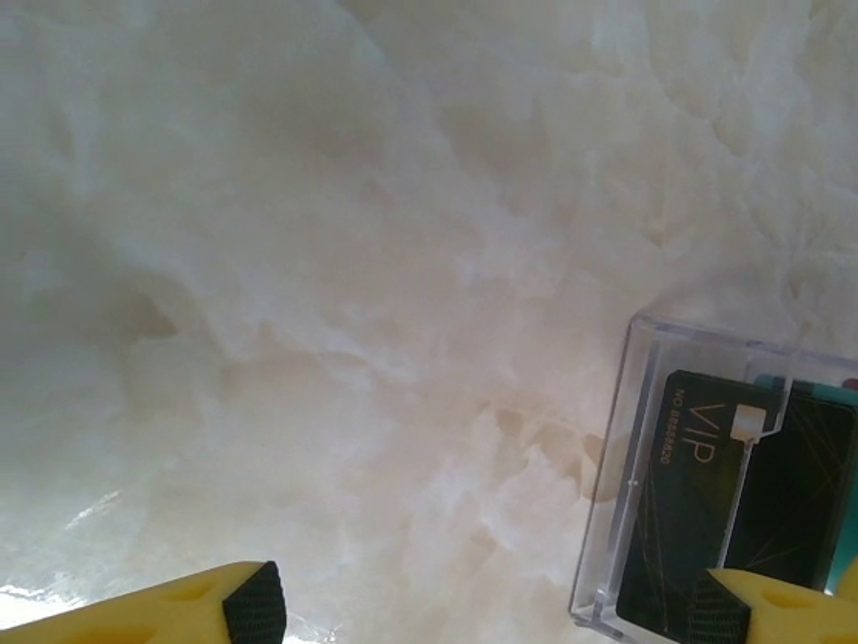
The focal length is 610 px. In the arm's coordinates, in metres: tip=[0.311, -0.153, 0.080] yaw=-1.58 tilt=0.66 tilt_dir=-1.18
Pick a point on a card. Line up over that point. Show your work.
Card: pixel (710, 416)
Going straight down, the gripper lands at: (326, 467)
Gap right in the image ≈ 0.115 m
Gap up in the image ≈ 0.001 m
Image right, in the arm's axes = (cos(yaw), sin(yaw)) = (cos(-1.58), sin(-1.58)) = (-0.009, -1.000)
Image up, in the arm's axes = (-sin(yaw), cos(yaw)) = (1.000, -0.009)
Move = gap right · image right + gap up · image up = 0.115 · (-0.009, -1.000) + 0.001 · (1.000, -0.009) = (0.000, -0.115) m
Goal = tip + move = (0.311, -0.153) + (0.000, -0.115) = (0.311, -0.268) m
Distance to move = √(0.000² + (-0.115)²) = 0.115 m
Lined up already (within 0.02 m)? 0.115 ≥ 0.02, so no
